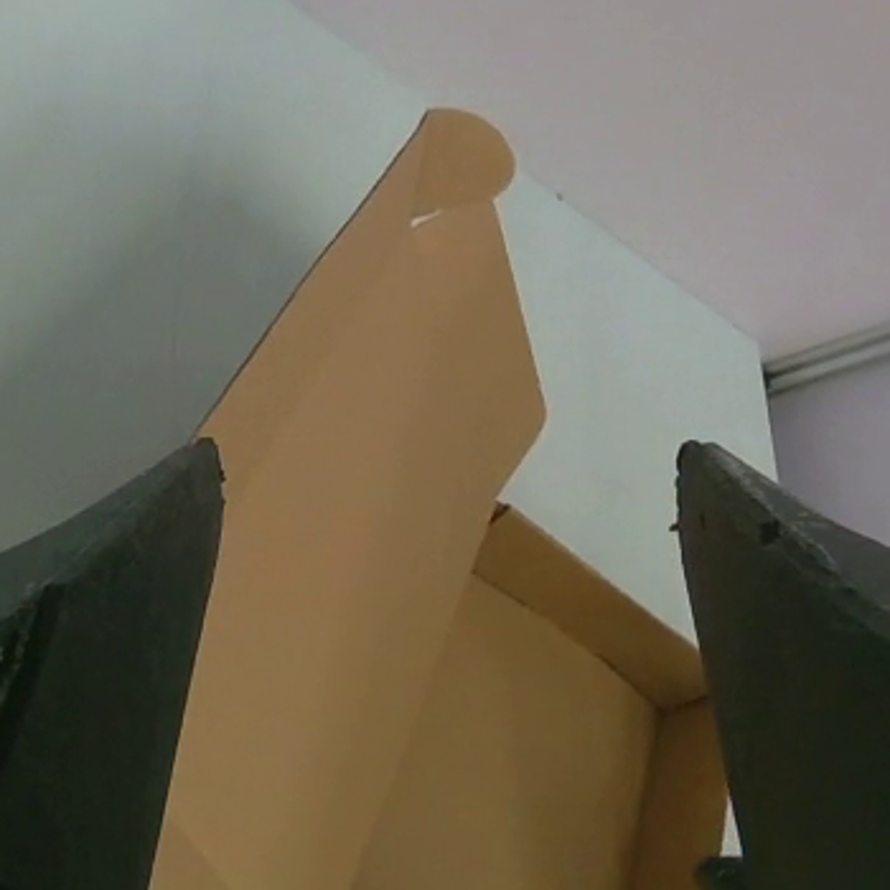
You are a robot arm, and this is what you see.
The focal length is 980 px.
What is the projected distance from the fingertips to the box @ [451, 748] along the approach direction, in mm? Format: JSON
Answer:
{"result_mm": 74}
